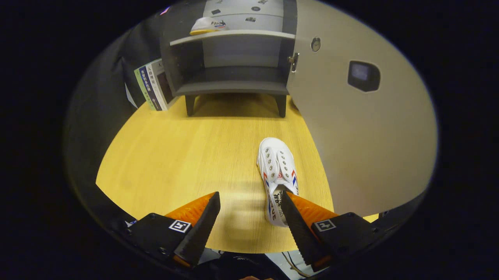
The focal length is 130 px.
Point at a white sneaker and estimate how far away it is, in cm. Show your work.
Position in the image: (277, 167)
Opposite edges: (264, 184), (297, 178)
Size in the image = sqrt((297 - 264)**2 + (184 - 178)**2) = 34 px
Real size ~ 6.3 cm
Depth = focal length * real size / size in the image = 130 * 6.3 / 34 = 24.1 cm
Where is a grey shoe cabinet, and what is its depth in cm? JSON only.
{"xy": [234, 66], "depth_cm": 41.6}
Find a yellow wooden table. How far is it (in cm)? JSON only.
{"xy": [187, 155], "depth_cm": 30.7}
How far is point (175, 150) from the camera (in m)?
0.316
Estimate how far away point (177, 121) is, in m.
0.386
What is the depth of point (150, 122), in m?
0.393
